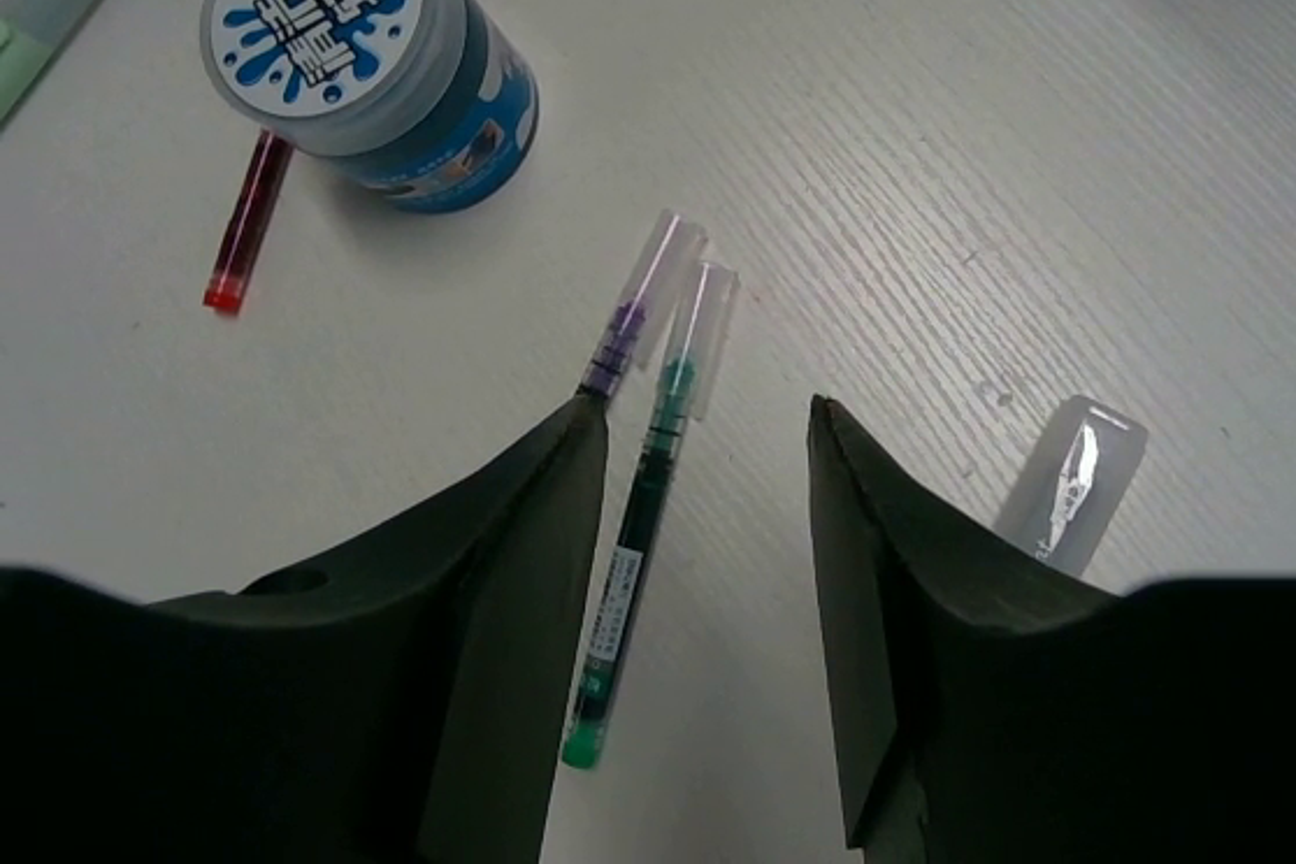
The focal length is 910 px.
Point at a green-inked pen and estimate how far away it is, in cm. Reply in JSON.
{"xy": [700, 330], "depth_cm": 26.4}
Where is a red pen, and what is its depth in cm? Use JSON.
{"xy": [245, 214], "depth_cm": 28.8}
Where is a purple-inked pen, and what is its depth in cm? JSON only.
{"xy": [646, 300], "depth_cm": 26.7}
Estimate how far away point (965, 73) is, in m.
0.271
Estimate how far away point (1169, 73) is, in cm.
26.2
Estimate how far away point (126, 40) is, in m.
0.317
